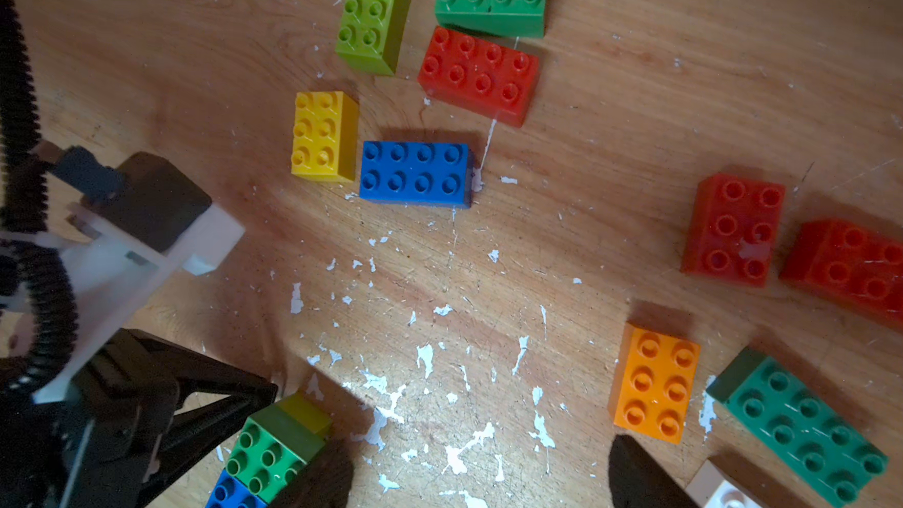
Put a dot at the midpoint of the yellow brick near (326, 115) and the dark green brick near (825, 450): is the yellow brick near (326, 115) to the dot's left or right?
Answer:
Left.
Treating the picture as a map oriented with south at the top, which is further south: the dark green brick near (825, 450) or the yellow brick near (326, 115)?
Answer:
The yellow brick.
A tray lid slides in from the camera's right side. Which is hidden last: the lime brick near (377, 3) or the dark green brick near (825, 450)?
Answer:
The lime brick.
